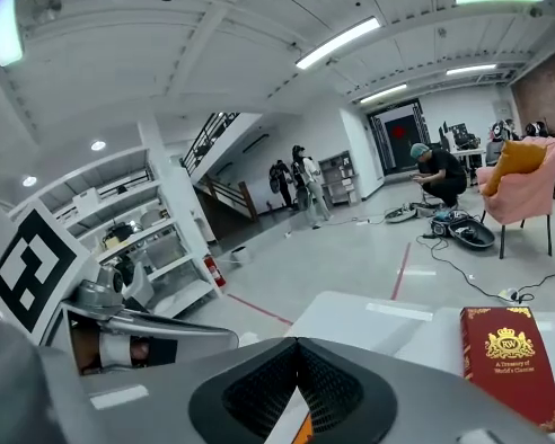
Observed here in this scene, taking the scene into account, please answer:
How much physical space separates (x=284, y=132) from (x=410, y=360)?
5.320m

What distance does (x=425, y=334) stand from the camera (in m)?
0.249

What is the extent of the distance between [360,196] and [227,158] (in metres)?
4.452

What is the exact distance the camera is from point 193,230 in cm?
214.5

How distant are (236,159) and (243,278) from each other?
5.028m

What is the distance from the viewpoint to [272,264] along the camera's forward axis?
2.203 m

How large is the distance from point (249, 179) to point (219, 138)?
1.766 meters

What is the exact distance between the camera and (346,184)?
12.289 ft

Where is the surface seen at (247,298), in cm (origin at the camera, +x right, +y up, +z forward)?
(-31.3, -75.0, 159.3)

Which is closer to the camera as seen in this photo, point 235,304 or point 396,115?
point 235,304

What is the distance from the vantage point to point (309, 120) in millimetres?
4202

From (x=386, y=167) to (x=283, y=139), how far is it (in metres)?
3.614

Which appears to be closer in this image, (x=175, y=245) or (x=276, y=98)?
(x=175, y=245)

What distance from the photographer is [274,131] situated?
16.001 ft

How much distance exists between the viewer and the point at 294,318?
1062 mm

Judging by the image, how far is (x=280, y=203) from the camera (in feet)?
18.214

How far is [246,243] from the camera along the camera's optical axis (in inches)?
110.68

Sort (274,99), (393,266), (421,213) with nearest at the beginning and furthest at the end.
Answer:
(393,266), (421,213), (274,99)

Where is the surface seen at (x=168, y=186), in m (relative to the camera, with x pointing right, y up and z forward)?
(-1.346, 0.475, 2.000)

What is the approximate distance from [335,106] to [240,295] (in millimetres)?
4465

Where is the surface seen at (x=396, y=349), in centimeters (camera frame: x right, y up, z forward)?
(26.1, -27.4, 25.4)

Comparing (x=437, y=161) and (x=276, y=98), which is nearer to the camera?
(x=437, y=161)

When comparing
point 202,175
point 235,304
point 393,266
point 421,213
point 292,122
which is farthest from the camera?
point 202,175
